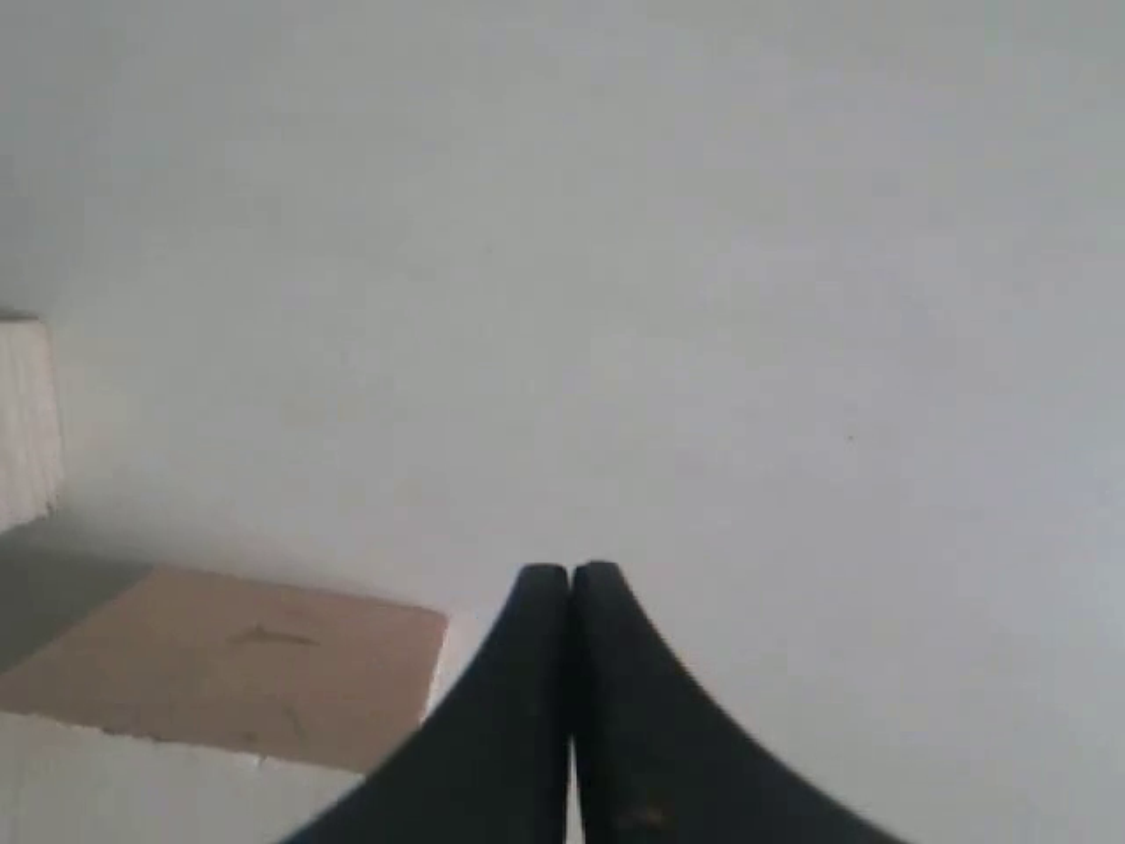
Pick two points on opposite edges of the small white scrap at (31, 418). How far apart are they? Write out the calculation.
True size: about 5.2 cm
Endpoints: (31, 320), (31, 519)
Apparent size = 519 - 320 = 199 px
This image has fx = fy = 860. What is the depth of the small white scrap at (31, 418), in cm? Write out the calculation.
Distance from the camera = focal length * true size / apparent size = 860 * 5.2 / 199 = 22.5 cm
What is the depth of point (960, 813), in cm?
24.8
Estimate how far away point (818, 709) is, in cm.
24.4
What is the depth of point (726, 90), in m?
0.23
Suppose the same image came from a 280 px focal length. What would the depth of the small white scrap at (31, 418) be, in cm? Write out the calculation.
Distance from the camera = focal length * true size / apparent size = 280 * 5.2 / 199 = 7.3 cm
